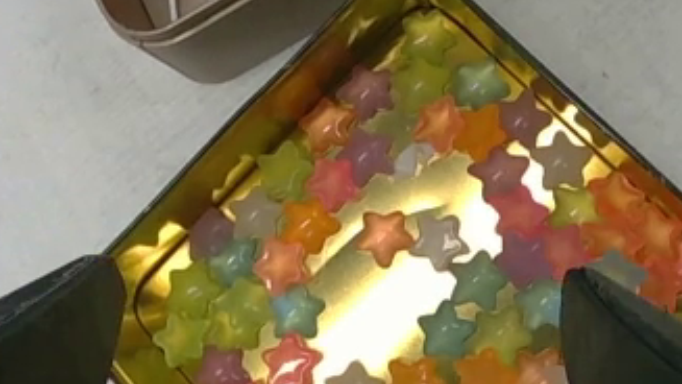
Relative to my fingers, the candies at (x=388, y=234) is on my right.
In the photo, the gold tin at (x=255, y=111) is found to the left of the gripper.
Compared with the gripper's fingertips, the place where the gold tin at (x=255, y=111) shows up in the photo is higher.
